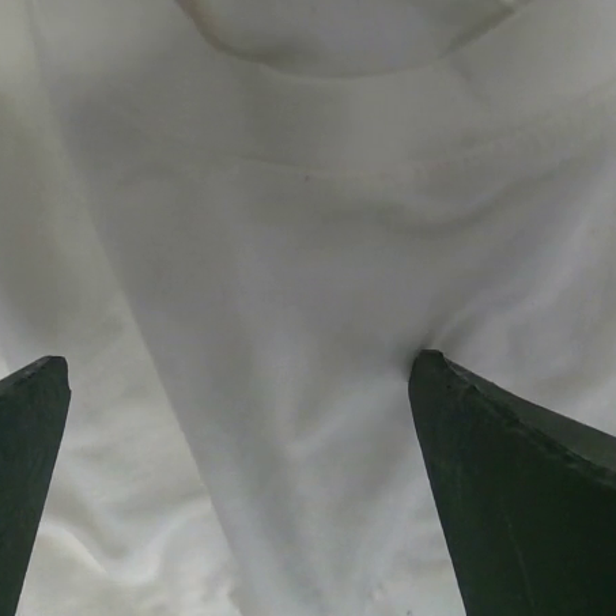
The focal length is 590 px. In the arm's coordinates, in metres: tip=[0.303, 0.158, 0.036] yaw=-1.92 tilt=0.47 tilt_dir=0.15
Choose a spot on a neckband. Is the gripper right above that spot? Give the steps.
Neckband: pixel (429, 93)
Where the gripper would land: (255, 330)
Error right in the picture ≈ 0.039 m
Error up in the picture ≈ 0.065 m
Picture right, in the arm's axes = (cos(yaw), sin(yaw)) = (cos(-1.92), sin(-1.92)) = (-0.342, -0.940)
Picture up, in the arm's axes = (-sin(yaw), cos(yaw)) = (0.940, -0.342)
Move = error right × picture right + error up × picture up = 0.039 × (-0.342, -0.940) + 0.065 × (0.940, -0.342) = (0.048, -0.059) m
Goal = tip + move = (0.303, 0.158) + (0.048, -0.059) = (0.351, 0.099) m
Distance to move = √(0.048² + (-0.059)²) = 0.076 m
Lined up (within 0.02 m)? 0.076 ≥ 0.02, so no
